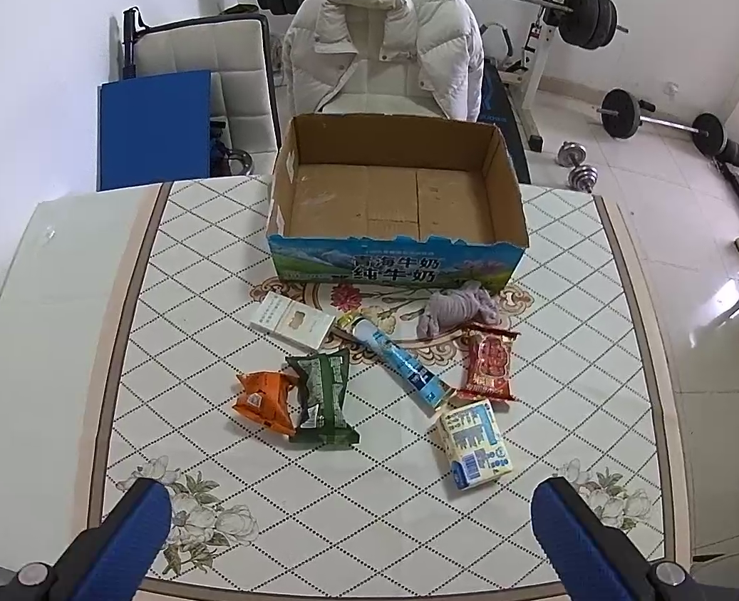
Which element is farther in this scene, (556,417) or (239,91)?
(239,91)

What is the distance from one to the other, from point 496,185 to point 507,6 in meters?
1.781

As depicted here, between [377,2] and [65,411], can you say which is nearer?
[65,411]

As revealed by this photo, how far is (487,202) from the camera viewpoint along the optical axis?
72.5 centimetres

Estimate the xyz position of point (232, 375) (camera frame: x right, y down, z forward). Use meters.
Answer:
(-0.185, 0.099, 0.565)

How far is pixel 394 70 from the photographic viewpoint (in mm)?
1307

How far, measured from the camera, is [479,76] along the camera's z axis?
52.21 inches

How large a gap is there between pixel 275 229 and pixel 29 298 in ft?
1.590

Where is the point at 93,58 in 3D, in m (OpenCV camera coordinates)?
(-0.687, -0.649, 0.835)

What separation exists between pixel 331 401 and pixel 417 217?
1.130 ft

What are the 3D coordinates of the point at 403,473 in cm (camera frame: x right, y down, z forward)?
(4.4, 21.2, 51.2)

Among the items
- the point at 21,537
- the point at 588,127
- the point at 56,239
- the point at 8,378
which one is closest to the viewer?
the point at 21,537

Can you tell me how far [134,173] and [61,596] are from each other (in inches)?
44.88

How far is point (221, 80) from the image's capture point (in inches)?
40.98

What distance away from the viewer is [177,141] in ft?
3.259

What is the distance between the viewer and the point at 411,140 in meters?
0.709

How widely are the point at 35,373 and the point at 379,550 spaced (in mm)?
586

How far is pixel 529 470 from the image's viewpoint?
0.517 m

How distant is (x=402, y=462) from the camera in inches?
20.41

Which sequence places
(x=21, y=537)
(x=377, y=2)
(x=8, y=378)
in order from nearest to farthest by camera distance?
(x=21, y=537) < (x=8, y=378) < (x=377, y=2)

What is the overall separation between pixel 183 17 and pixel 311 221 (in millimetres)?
1292

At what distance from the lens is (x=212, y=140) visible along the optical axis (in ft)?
3.752

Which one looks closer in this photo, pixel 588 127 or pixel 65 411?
pixel 65 411
